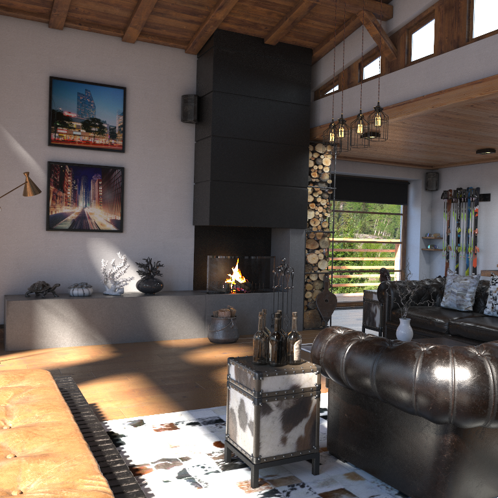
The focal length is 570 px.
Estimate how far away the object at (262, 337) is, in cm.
316.5
